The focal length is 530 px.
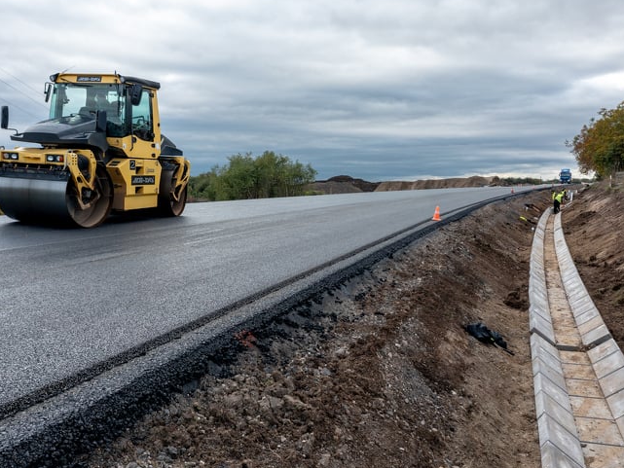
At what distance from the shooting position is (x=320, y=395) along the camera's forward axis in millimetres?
4081

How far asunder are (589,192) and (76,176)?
3905 centimetres

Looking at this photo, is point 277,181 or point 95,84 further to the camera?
point 277,181

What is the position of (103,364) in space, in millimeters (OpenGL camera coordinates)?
(-1450, -908, -3721)

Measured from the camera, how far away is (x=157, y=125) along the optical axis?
12986 millimetres

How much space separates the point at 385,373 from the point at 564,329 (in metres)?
5.59

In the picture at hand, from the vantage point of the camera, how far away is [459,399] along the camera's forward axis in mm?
5409

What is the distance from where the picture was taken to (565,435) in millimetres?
5317

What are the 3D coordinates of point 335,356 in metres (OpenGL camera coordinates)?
(0.22, -1.13, -4.91)

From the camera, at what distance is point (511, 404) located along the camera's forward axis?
6026mm

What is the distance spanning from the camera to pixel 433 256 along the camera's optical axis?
10681 millimetres

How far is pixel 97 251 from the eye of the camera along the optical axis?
8.04 m

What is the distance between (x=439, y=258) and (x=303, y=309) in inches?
221

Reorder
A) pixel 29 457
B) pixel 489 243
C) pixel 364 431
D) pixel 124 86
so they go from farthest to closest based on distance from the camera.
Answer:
pixel 489 243 > pixel 124 86 > pixel 364 431 > pixel 29 457

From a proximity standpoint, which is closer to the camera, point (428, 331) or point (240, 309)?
point (240, 309)

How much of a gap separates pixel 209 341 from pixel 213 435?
44.7 inches

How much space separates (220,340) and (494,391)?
343 cm

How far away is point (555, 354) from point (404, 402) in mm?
4088

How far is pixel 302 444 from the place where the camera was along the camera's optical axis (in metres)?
3.47

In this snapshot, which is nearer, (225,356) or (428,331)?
(225,356)

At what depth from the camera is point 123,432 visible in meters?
3.04

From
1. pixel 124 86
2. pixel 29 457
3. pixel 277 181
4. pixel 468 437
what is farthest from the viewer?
pixel 277 181

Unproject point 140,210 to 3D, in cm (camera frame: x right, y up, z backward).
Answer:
(-478, 65, -1490)
